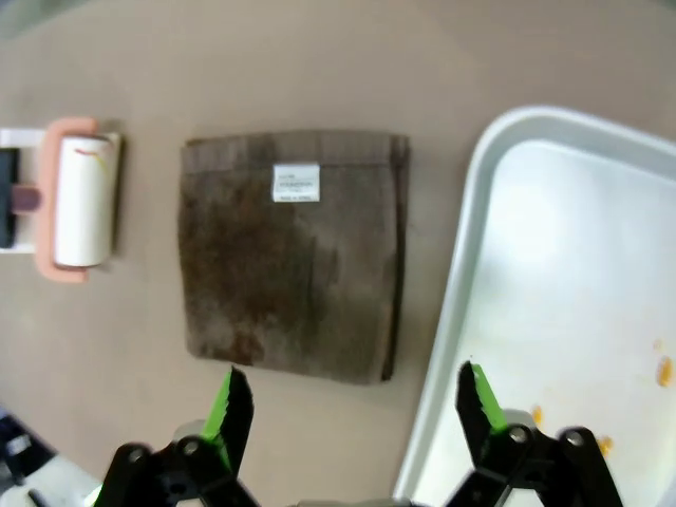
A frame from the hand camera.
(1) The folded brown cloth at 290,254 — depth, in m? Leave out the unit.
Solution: 0.25
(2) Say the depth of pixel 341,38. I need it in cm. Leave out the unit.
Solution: 23
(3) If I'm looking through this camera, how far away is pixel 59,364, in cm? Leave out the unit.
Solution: 36
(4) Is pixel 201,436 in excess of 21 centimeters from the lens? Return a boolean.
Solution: false
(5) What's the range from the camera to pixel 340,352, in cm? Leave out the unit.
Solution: 25
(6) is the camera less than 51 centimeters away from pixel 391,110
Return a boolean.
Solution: true
